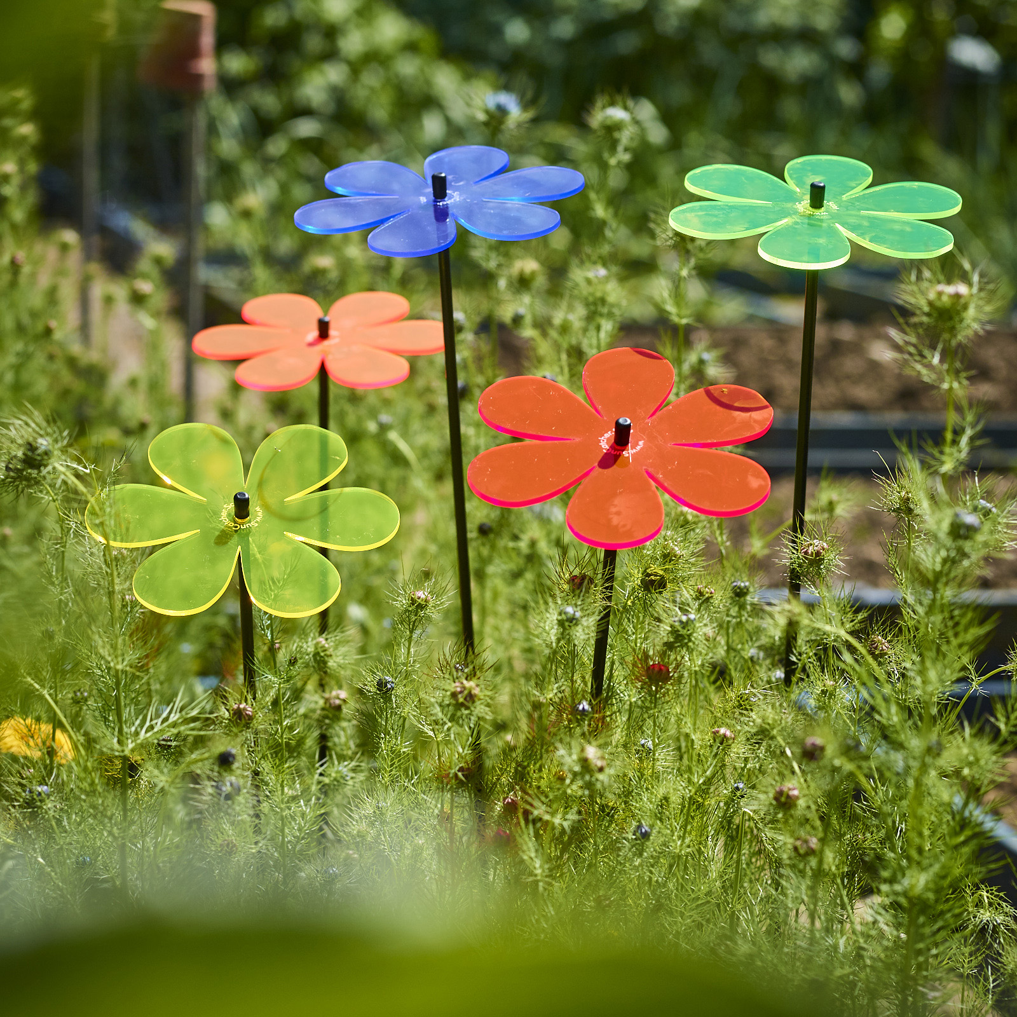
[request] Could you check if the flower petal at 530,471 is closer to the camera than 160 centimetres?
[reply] Yes
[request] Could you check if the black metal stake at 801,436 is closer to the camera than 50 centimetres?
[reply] No
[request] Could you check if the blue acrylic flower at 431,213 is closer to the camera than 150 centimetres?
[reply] Yes
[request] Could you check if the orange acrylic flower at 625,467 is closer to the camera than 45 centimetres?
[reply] No
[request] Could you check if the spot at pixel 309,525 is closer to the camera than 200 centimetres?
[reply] Yes
